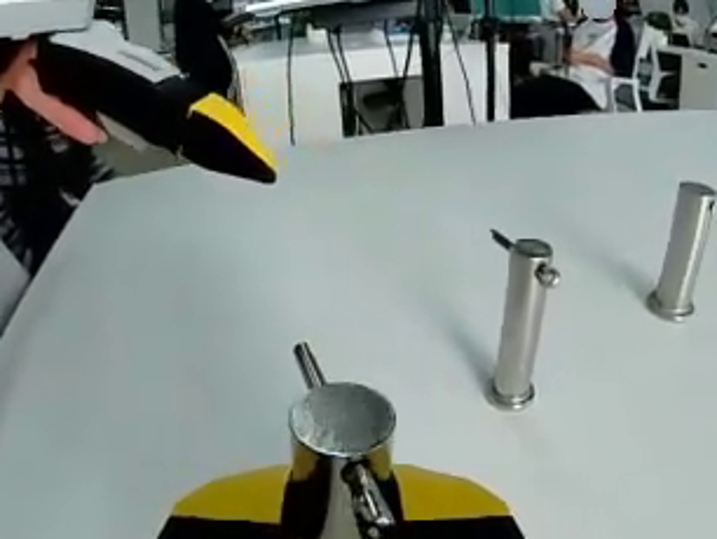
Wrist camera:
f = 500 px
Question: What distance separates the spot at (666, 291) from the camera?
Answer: 21 cm

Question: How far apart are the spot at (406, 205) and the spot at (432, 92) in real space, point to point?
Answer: 53 cm

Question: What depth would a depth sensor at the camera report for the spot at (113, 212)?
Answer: 39 cm

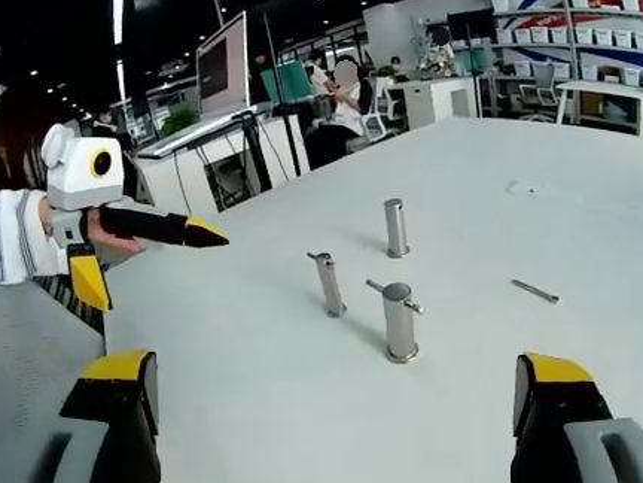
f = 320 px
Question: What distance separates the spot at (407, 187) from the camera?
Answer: 52 cm

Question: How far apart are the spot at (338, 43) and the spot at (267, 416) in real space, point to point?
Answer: 639 cm

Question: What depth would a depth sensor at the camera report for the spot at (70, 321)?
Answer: 29 cm

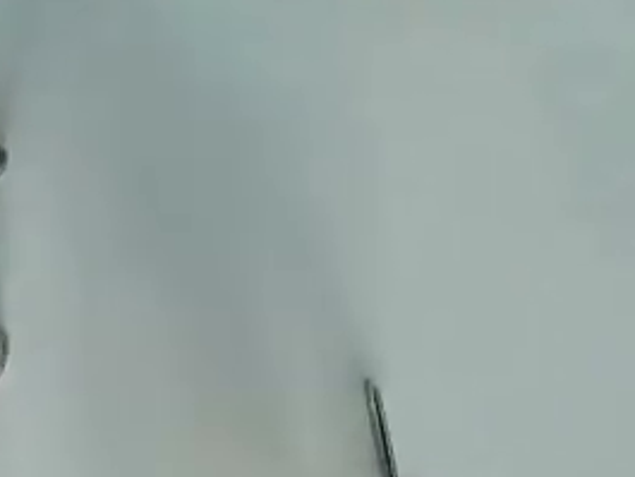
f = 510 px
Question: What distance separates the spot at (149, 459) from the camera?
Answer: 13 cm

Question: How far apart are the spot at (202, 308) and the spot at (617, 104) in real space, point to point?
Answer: 23 cm

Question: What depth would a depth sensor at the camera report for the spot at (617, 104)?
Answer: 23 cm

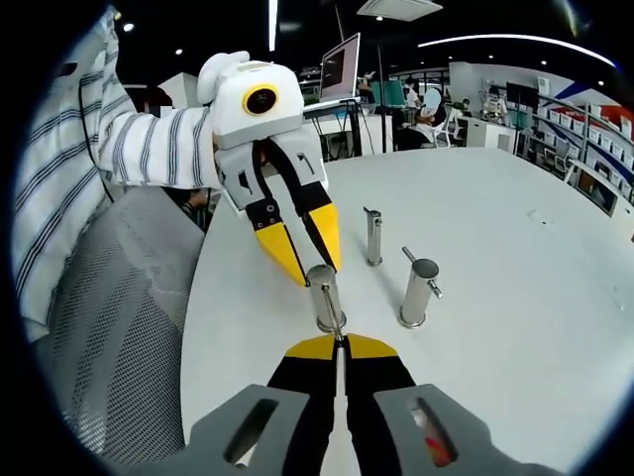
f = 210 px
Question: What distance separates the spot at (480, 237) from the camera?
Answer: 24 cm

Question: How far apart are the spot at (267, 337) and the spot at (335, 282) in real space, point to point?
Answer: 9 cm

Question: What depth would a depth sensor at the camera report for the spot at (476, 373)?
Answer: 11 cm

